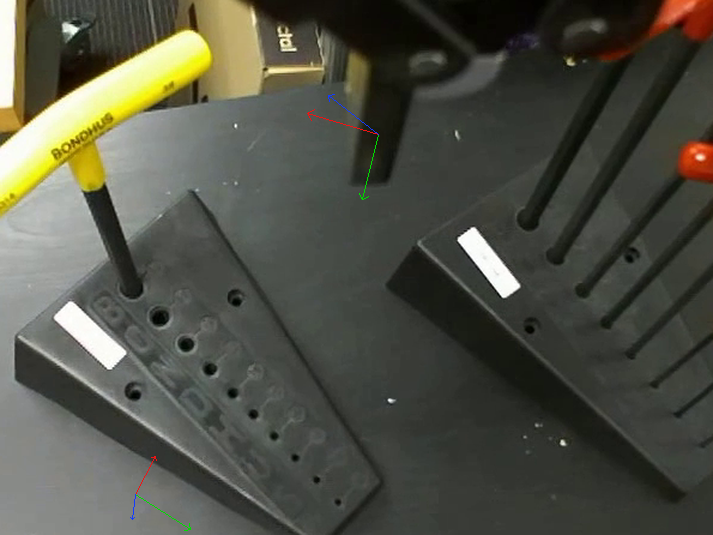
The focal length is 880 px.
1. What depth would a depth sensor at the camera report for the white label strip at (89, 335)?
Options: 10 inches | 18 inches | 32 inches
18 inches
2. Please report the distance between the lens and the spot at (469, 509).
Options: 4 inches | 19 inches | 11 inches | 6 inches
19 inches
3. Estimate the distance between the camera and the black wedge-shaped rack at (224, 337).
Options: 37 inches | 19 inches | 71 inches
19 inches
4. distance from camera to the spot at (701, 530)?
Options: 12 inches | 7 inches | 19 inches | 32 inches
19 inches
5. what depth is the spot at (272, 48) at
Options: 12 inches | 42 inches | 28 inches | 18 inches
28 inches
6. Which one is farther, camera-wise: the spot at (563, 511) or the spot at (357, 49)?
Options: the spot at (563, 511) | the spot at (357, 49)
the spot at (563, 511)
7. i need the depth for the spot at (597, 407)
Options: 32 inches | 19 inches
19 inches
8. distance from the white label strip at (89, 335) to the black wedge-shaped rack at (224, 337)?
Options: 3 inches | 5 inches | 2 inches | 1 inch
3 inches
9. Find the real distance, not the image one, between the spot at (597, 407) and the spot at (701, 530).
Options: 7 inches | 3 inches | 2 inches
3 inches
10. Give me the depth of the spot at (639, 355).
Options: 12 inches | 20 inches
20 inches
